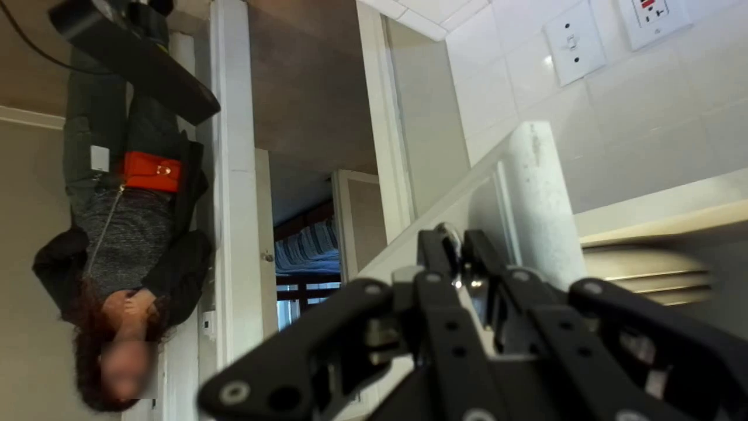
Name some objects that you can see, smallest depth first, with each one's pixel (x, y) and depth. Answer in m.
white electrical outlet: [577, 49]; 0.660 m
red handbag: [141, 170]; 1.495 m
white electrical outlet: [209, 319]; 1.651 m
white door: [265, 227]; 3.279 m
white door: [359, 216]; 4.420 m

